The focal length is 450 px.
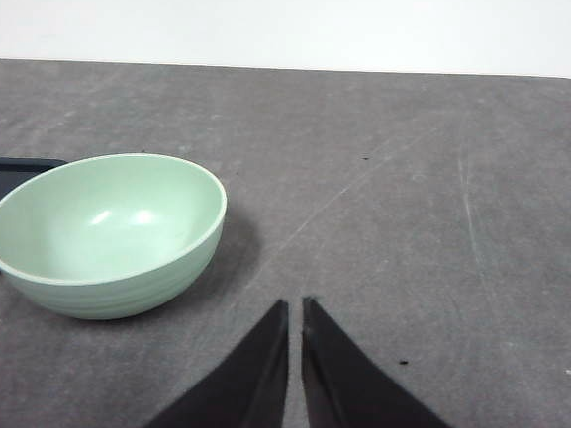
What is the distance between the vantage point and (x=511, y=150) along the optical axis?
0.475 m

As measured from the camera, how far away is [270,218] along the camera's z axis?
364 millimetres

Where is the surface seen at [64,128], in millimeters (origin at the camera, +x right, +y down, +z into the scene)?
(-241, -93, 496)

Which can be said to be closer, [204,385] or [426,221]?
[204,385]

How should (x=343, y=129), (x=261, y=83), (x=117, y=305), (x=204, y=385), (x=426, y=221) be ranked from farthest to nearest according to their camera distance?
(x=261, y=83)
(x=343, y=129)
(x=426, y=221)
(x=117, y=305)
(x=204, y=385)

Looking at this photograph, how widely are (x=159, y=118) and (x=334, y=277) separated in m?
0.325

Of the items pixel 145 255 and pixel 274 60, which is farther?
pixel 274 60

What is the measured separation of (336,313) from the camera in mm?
281

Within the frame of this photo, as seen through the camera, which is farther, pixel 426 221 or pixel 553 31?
pixel 553 31

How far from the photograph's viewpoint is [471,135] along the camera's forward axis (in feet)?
1.656

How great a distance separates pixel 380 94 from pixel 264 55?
193mm

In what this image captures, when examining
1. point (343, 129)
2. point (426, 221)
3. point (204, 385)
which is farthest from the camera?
point (343, 129)

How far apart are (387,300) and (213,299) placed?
0.113 meters

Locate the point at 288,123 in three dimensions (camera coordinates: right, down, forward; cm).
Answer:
(0.4, -10.7, 52.5)

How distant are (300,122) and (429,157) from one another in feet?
0.517

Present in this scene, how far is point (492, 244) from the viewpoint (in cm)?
34.0

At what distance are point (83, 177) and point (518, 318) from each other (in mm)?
309

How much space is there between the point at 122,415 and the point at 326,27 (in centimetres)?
58.6

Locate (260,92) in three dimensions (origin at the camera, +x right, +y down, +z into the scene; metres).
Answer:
(-0.034, -0.166, 0.607)

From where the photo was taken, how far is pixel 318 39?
2.179 ft

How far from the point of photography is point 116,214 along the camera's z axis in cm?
34.0

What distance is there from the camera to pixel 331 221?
362 mm

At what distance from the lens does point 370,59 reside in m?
0.680
